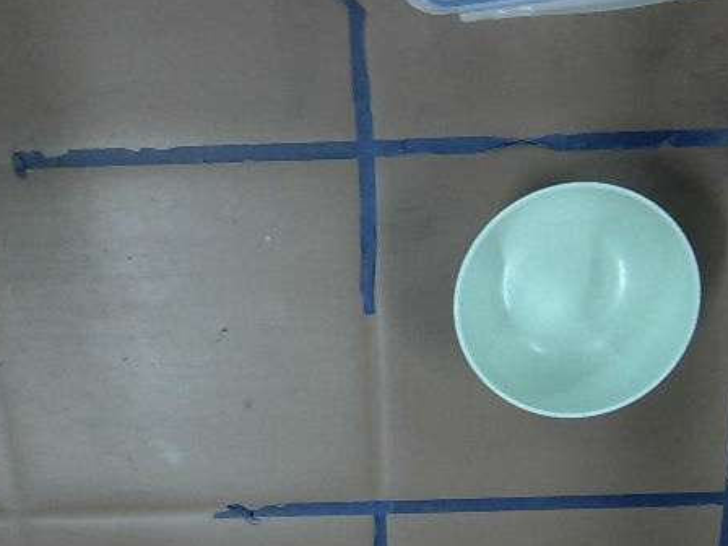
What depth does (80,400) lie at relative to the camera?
1.646 ft

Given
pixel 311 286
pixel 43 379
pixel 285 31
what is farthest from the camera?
pixel 43 379

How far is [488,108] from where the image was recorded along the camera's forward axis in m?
0.434

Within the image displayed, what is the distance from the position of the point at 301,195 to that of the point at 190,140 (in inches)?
2.78

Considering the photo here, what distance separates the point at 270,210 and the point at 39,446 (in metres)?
0.225

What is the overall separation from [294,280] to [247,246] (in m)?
0.035

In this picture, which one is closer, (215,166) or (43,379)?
(215,166)

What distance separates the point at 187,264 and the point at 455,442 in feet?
0.673

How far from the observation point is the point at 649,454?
48.0cm

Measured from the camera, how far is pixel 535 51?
0.424 metres

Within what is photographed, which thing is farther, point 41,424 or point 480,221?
point 41,424

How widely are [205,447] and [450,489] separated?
165mm

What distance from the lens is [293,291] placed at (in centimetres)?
47.1

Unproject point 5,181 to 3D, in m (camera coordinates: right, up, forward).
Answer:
(-0.211, 0.054, 0.467)

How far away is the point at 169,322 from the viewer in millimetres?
483

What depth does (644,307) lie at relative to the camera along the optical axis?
43.2 cm

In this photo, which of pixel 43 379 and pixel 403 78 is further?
pixel 43 379

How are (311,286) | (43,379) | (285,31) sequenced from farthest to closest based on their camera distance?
(43,379), (311,286), (285,31)

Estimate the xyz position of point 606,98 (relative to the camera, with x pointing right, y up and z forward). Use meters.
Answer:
(0.140, 0.101, 0.427)

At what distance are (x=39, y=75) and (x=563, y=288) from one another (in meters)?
0.329

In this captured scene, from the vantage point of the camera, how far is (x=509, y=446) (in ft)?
1.596

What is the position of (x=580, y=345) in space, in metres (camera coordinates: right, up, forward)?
(0.133, -0.044, 0.452)

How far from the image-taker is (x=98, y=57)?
444 millimetres
